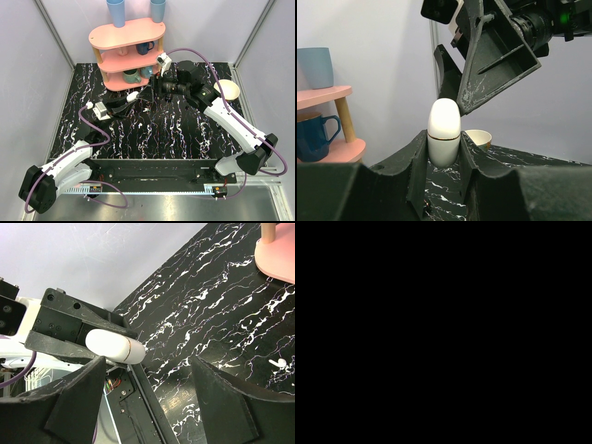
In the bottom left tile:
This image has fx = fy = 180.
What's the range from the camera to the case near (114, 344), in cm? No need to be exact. 15 centimeters
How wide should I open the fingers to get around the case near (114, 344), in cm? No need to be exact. 2 centimeters
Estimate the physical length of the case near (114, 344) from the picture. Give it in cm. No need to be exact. 6 centimeters
